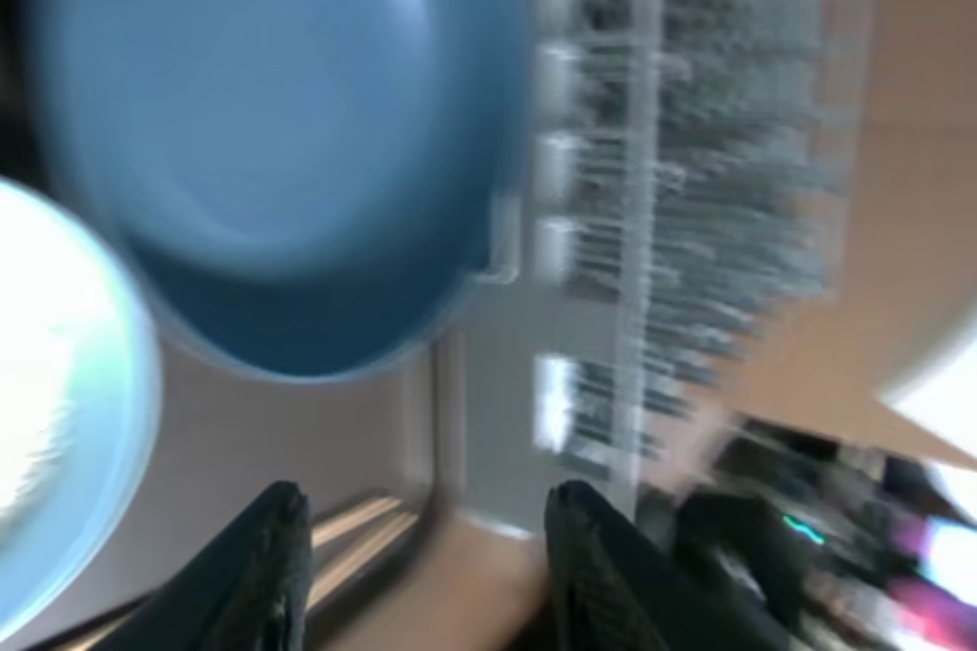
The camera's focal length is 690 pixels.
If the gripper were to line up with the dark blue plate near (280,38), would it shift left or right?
I'm going with left.
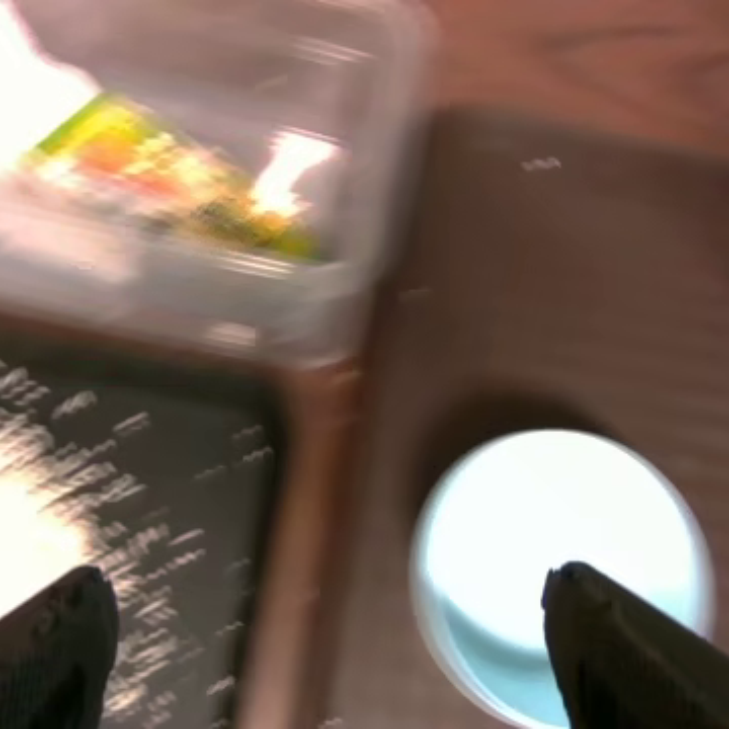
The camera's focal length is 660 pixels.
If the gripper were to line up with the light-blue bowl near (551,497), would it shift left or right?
I'm going with right.
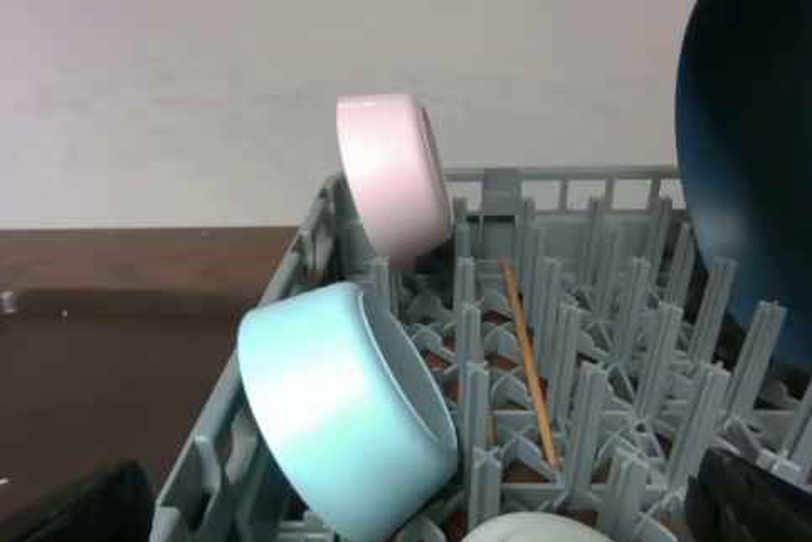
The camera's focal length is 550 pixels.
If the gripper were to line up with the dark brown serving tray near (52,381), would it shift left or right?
I'm going with left.
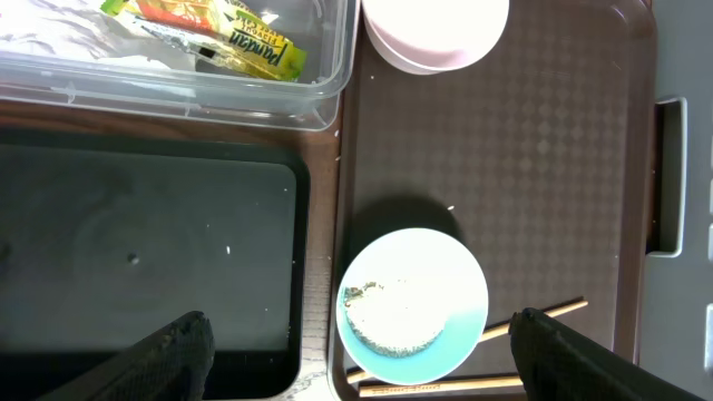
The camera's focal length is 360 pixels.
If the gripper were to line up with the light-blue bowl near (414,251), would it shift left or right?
I'm going with right.
